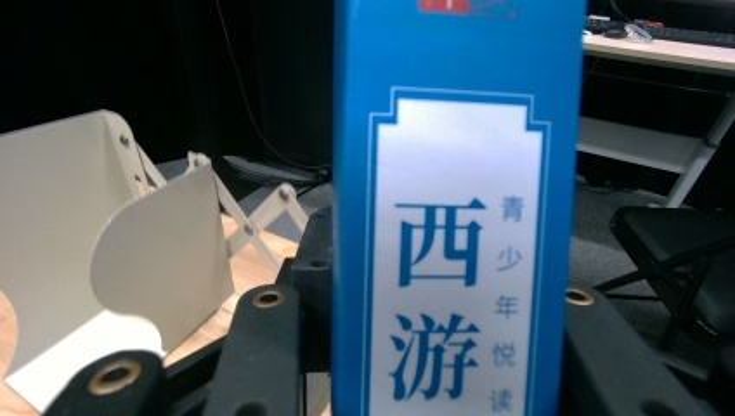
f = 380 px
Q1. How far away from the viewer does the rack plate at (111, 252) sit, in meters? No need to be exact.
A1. ~0.22 m

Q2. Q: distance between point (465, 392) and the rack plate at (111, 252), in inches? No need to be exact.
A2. ~9 in

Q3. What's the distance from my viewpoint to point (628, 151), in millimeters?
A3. ~1577 mm

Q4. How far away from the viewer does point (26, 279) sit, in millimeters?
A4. ~278 mm

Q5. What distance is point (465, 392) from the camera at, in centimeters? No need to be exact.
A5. ~6 cm

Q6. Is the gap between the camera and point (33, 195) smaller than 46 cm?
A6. yes

